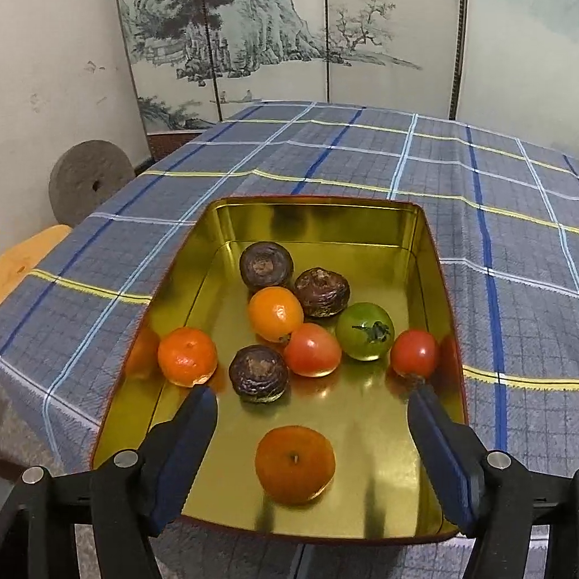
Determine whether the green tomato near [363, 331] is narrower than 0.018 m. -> Nope.
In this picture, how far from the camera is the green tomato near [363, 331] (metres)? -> 0.194 m.
